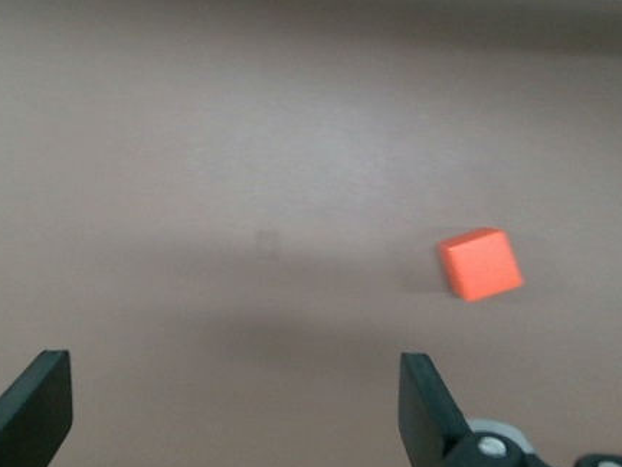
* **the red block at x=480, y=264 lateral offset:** 189 millimetres right
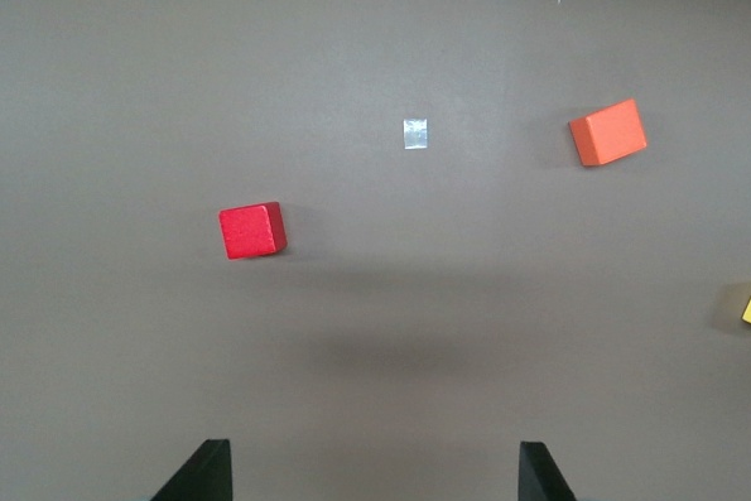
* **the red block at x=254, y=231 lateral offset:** 139 millimetres left
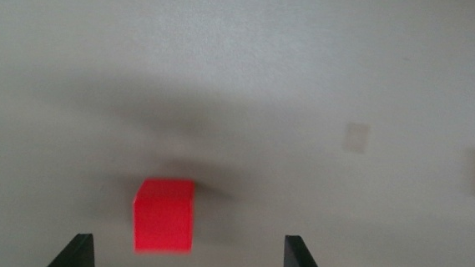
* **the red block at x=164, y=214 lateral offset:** 29 millimetres left
